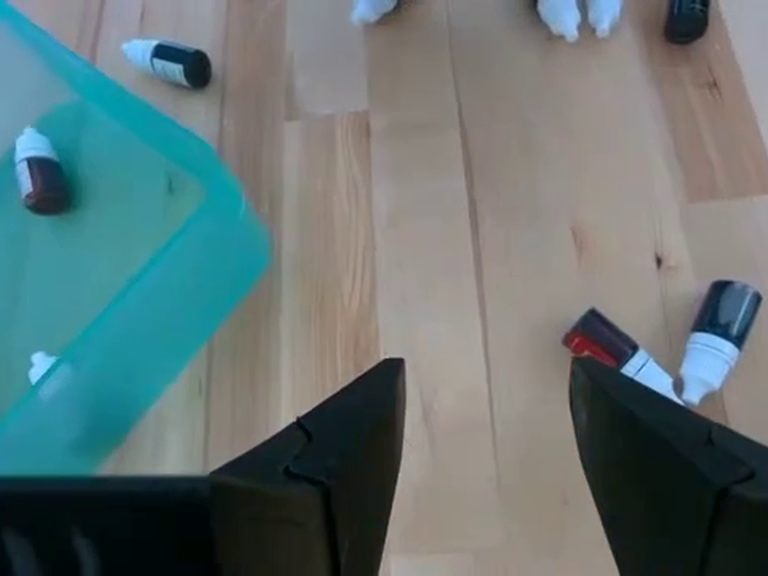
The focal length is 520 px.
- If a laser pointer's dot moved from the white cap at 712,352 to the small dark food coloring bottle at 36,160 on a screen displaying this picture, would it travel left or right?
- left
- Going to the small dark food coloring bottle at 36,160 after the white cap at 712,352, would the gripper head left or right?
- left
